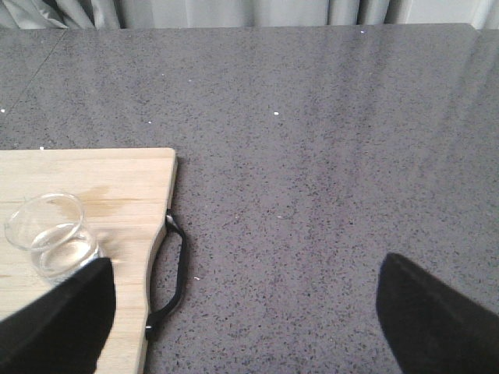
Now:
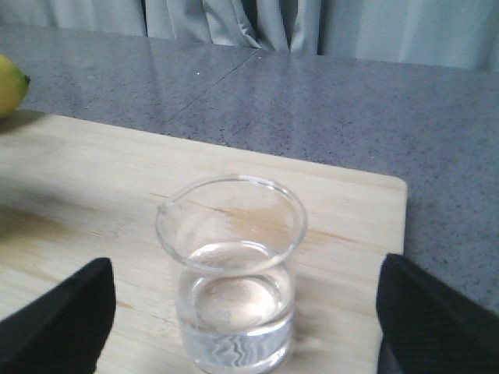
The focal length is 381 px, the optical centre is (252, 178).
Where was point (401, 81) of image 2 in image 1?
[187, 50]
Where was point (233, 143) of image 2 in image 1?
[57, 140]
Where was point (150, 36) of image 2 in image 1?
out of view
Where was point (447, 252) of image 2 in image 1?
[199, 187]
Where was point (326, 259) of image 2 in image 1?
[123, 215]
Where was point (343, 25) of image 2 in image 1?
out of view
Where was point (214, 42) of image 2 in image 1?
[21, 27]
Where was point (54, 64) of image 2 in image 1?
out of view
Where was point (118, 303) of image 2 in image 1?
[1, 276]
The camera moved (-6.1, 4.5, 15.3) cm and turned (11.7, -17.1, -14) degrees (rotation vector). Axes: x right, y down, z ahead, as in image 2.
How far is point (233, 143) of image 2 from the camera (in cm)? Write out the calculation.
Same point in image 1: (57, 140)
Lens distortion: small
With the camera's turn undone = (57, 140) rotated by (-11.7, 17.1, 14) degrees = (189, 189)
Parallax in y = 189 - 143 = 46 px
Pixels from centre = 189 - 178 = 11 px
Depth = (focal length * move down - pixels from centre * move ahead) / parallax = (381 * 4.5 - 11 * 15.3) / 46 = (1714.5 - 168.3) / 46 = 1546.2 / 46 = 33.6 cm
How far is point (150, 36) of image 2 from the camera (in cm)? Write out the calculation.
Same point in image 1: out of view, so can't triangulate
Depth by eye ≈ 63.7 cm
